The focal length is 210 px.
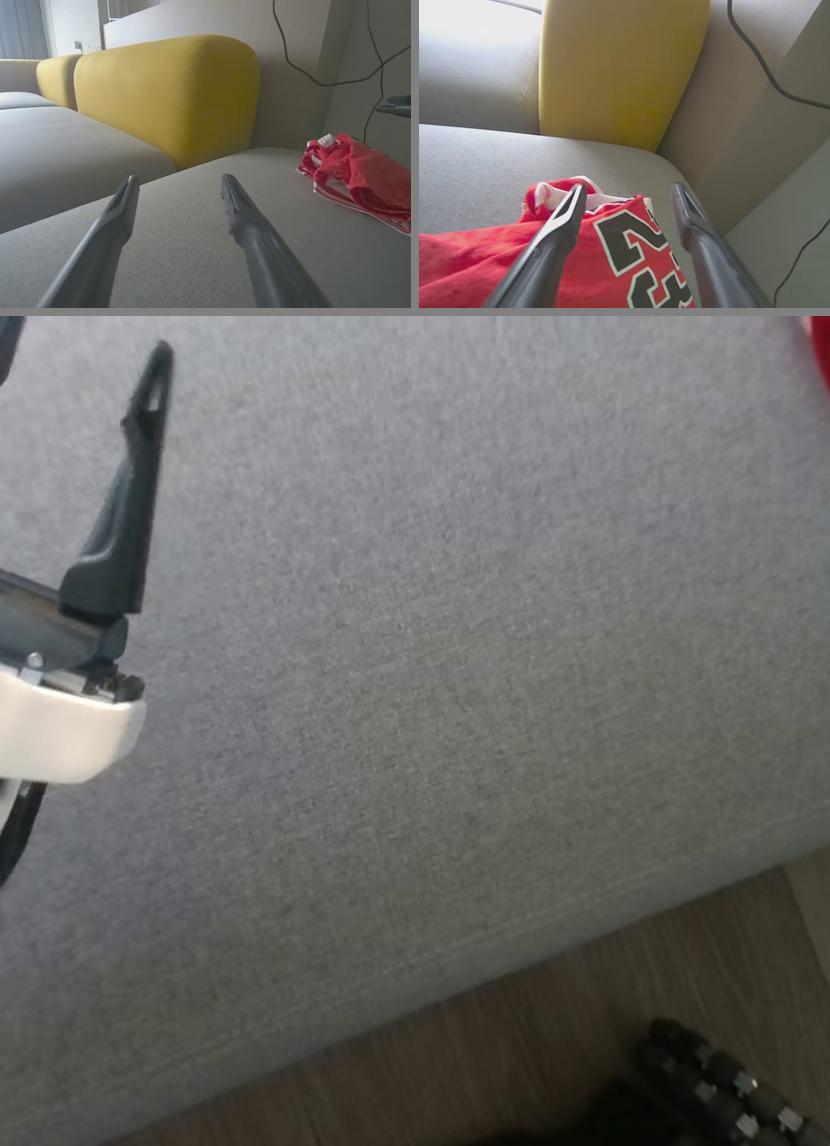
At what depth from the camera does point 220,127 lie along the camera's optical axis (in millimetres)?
672

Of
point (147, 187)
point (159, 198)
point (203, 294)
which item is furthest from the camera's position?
point (147, 187)

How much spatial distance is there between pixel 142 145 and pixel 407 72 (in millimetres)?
759

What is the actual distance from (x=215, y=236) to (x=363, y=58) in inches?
28.08

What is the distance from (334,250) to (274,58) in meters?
0.628

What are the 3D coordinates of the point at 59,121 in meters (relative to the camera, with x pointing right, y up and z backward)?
(-0.597, 0.133, -0.789)

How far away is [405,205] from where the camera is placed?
0.309m

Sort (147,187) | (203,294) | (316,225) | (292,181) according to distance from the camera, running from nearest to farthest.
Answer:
(203,294), (316,225), (147,187), (292,181)

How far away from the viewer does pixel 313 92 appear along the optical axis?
25.97 inches

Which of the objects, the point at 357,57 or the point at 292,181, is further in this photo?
the point at 357,57

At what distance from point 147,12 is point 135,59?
549 millimetres

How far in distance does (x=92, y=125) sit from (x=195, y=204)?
68.3cm

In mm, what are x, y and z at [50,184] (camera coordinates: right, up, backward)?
(-324, -63, -396)

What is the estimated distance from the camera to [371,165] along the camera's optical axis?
0.350 meters

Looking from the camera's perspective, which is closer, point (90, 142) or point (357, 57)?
point (90, 142)

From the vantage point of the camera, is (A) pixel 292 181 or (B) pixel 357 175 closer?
(B) pixel 357 175

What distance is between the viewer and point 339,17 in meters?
0.626

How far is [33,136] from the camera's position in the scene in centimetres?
60.6

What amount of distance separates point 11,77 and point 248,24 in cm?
237.6

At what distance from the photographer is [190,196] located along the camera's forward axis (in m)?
0.330

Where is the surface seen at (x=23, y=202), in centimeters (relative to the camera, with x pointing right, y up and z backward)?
(-34.9, -9.3, -35.3)

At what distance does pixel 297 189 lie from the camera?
1.238 ft

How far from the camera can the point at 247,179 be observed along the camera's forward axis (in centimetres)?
40.4
